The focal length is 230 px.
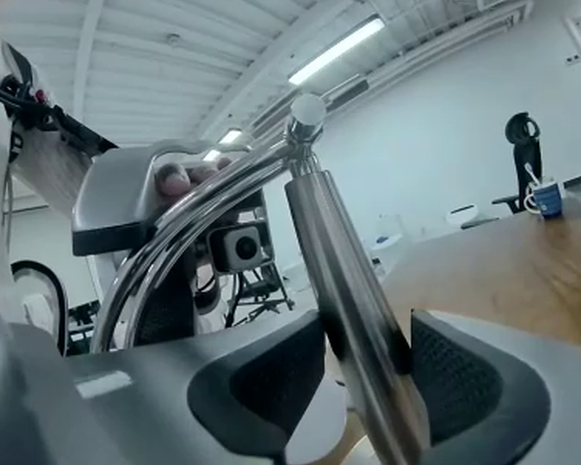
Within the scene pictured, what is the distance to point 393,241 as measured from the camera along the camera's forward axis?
8.751ft

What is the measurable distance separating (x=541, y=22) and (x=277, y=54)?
3265 mm

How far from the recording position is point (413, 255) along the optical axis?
0.695 m

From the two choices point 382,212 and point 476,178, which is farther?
point 382,212

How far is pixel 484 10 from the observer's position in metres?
1.220

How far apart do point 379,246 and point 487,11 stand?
3172 millimetres

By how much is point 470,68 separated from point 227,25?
2.795 meters

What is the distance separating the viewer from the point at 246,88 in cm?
240.6

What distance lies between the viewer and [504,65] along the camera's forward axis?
4.951 ft

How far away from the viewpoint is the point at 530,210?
17.53 inches

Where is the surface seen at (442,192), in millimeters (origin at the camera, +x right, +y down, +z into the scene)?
(1901, -470, 2483)

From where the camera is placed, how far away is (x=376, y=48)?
86.80 inches

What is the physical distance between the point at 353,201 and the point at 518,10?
343.2 cm

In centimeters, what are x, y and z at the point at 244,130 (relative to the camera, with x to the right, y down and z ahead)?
(-79.3, -159.2, 362.9)

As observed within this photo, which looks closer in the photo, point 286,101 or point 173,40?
point 173,40

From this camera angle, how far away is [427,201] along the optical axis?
265.9cm
